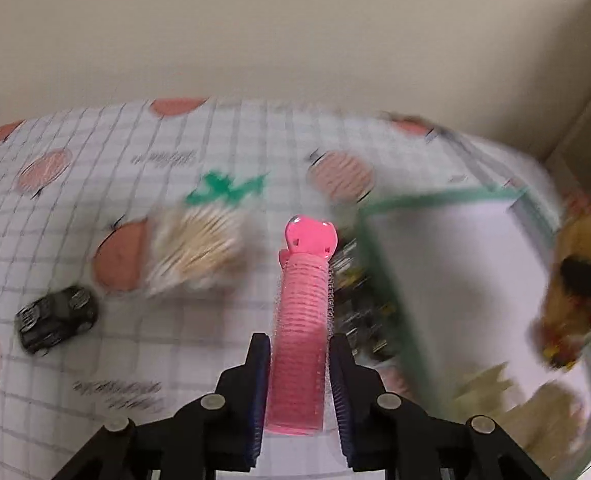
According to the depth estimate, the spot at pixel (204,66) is 35 centimetres from the camera.
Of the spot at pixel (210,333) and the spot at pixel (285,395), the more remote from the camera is the spot at pixel (210,333).
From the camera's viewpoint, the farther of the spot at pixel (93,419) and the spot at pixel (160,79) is the spot at pixel (160,79).
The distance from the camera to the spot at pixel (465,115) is 42 centimetres.
